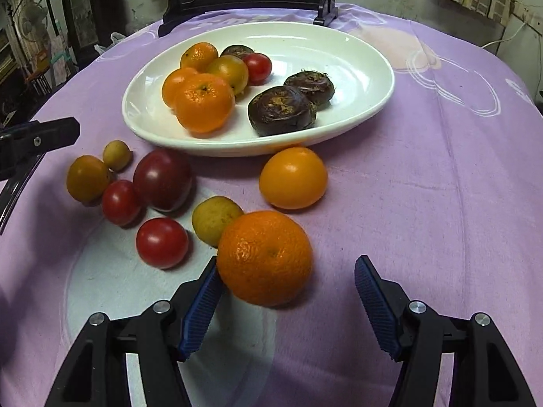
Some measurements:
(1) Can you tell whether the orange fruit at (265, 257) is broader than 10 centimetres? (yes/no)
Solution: No.
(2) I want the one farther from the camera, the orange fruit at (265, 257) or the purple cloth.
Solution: The purple cloth.
